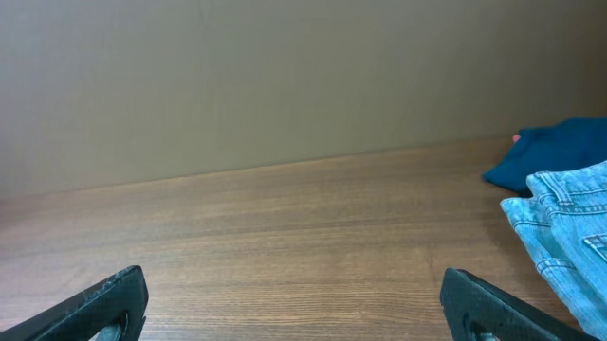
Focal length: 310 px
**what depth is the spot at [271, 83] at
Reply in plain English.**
Its depth is about 563 mm.

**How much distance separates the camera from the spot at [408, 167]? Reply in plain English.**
536 mm, roughly.

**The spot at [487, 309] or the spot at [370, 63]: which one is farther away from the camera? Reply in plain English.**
It's the spot at [370, 63].

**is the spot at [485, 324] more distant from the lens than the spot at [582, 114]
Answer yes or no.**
no

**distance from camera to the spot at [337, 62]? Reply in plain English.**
The depth is 531 mm.

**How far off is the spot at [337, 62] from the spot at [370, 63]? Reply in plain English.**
57 mm or so.

